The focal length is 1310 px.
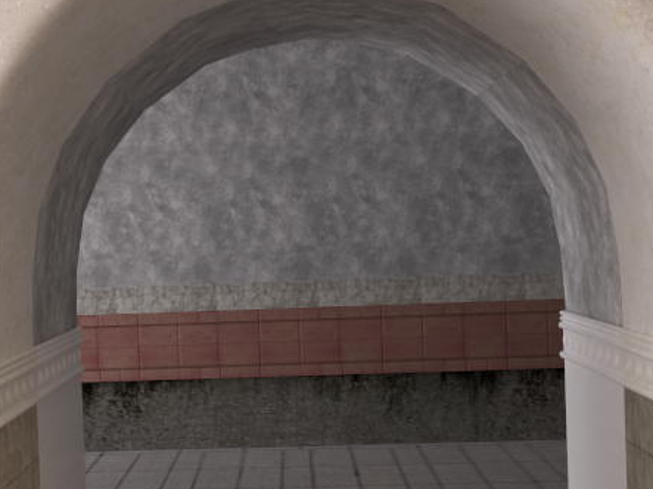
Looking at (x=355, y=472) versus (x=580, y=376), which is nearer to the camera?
(x=580, y=376)

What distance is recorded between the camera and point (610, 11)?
452 cm

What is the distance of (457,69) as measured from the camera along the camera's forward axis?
7.22 meters

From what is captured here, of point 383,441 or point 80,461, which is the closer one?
point 80,461

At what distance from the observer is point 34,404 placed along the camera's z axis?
585cm

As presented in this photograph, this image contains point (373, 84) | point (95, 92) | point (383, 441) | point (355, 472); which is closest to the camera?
point (95, 92)

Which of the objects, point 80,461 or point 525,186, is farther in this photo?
point 525,186

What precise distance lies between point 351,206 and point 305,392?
74.9 inches

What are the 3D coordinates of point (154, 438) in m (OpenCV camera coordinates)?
(-1.73, 1.95, 12.99)

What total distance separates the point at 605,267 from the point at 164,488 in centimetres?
381

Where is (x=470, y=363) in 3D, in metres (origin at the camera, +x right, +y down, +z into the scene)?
(1.39, 1.16, 12.96)

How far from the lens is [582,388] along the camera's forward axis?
6.91 m

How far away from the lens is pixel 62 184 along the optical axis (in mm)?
6358

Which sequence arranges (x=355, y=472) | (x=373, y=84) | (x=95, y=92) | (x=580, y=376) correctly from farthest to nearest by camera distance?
(x=373, y=84) → (x=355, y=472) → (x=580, y=376) → (x=95, y=92)

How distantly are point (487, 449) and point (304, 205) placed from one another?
141 inches

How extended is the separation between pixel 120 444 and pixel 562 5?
29.8 ft

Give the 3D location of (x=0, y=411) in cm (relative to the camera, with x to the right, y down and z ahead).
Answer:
(-133, 68, 523)

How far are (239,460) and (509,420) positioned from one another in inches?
158

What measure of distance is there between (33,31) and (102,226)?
8456mm

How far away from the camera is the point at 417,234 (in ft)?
42.3

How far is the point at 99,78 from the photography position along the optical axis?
5.82 m

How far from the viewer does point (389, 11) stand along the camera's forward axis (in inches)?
256

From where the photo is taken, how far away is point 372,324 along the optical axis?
12938 millimetres
